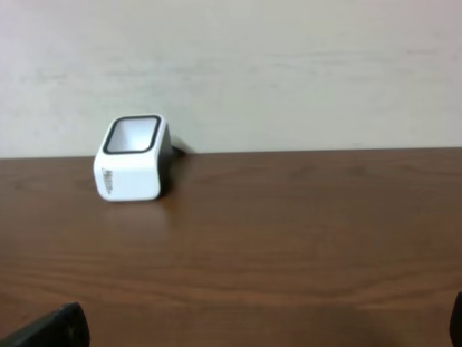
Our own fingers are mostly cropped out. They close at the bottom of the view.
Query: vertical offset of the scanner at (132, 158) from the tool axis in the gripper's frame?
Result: 3.1 in down
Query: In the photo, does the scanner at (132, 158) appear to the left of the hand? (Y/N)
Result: Y
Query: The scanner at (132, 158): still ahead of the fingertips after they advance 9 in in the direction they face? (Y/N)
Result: Y
